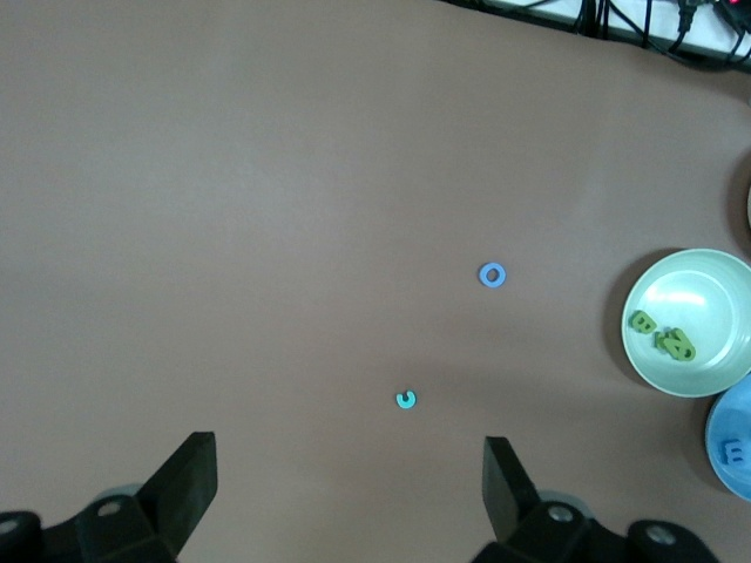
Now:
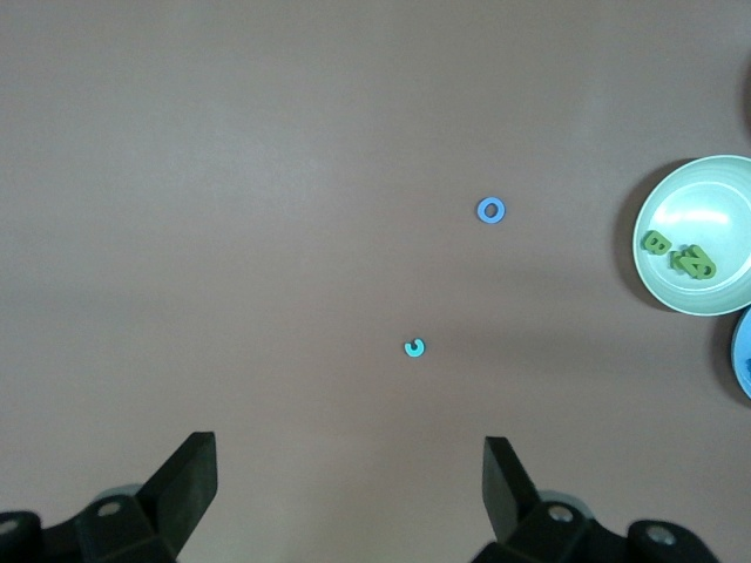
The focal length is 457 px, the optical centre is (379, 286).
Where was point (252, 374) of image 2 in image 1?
[242, 410]
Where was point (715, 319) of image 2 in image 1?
[692, 401]
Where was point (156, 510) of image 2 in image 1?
on the gripper
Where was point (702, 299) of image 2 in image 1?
[681, 380]
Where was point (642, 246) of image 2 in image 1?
[630, 324]
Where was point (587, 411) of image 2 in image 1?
[566, 478]
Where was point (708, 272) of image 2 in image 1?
[688, 355]
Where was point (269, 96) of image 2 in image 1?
[294, 145]
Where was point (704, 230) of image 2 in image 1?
[687, 315]
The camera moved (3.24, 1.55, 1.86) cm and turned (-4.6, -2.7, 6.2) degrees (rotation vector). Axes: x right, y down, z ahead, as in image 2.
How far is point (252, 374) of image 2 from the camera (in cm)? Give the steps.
Same point in image 1: (242, 410)
Lens distortion: small
Corrected for the turn = (242, 410) rotated by (4.6, 2.7, -6.2) degrees = (279, 383)
Shift in x = 279 - 252 = 27 px
Pixels from centre = 279 - 379 = -100 px
Depth = (focal length * move right - pixels from centre * move ahead) / shift = (457 * 3.24 - (-100) * 1.86) / 27 = (1480.68 - (-186)) / 27 = 1666.68 / 27 = 61.7 cm
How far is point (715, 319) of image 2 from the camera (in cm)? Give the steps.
Same point in image 1: (692, 401)
Lens distortion: small
Corrected for the turn = (692, 401) rotated by (4.6, 2.7, -6.2) degrees = (729, 330)
Shift in x = 729 - 715 = 14 px
Pixels from centre = 729 - 379 = 350 px
Depth = (focal length * move right - pixels from centre * move ahead) / shift = (457 * 3.24 - 350 * 1.86) / 14 = (1480.68 - 651) / 14 = 829.68 / 14 = 59.3 cm
